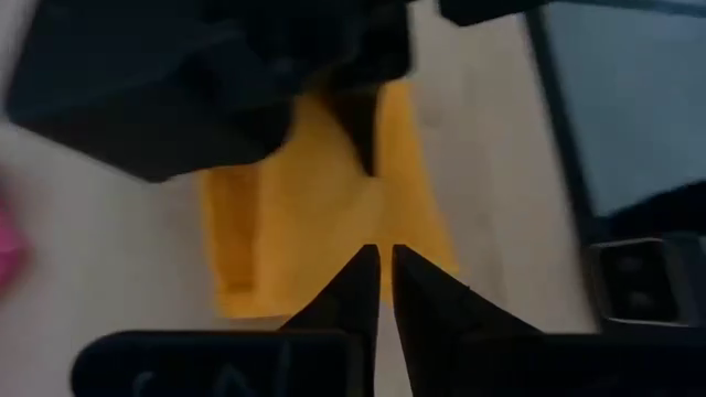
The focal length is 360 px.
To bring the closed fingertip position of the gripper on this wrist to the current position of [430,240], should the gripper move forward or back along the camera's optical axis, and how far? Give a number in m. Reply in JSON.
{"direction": "forward", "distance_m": 0.090}

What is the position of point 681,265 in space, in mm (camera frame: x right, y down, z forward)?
(157, 30, 170)

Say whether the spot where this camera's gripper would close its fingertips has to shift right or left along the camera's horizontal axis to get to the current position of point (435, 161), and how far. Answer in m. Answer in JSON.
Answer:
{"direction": "right", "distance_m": 0.038}

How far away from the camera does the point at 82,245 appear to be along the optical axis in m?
0.165

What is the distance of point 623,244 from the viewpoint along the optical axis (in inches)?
7.47

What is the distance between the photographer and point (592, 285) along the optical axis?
0.208m

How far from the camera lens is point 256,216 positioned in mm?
180

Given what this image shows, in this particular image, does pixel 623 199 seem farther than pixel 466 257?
Yes

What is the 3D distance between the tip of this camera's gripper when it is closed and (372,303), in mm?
41

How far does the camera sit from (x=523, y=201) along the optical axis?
22.5 centimetres

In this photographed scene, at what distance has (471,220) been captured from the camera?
0.700 ft

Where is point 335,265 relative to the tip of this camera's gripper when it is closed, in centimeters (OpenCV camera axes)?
(-2.0, 1.3, 7.3)

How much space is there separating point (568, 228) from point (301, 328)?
0.223 meters

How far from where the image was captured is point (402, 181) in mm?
203

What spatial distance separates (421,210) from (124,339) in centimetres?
17.9

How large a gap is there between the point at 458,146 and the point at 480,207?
0.041m

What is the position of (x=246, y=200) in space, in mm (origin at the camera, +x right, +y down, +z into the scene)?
(-56, -1, 182)

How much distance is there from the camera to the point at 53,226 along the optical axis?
6.46 inches

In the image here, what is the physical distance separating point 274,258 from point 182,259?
0.045m

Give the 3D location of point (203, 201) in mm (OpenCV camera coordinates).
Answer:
(-77, 0, 181)

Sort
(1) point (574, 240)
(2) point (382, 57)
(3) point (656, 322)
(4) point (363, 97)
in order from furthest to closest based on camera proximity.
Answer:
(1) point (574, 240) → (3) point (656, 322) → (4) point (363, 97) → (2) point (382, 57)

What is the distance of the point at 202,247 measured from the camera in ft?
0.578

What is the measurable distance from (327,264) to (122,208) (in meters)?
0.103

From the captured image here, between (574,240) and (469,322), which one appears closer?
(469,322)

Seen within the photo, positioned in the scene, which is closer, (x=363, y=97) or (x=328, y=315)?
(x=328, y=315)

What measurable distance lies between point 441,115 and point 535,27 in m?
0.115

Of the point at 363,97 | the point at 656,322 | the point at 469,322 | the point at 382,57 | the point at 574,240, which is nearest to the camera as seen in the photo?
the point at 469,322
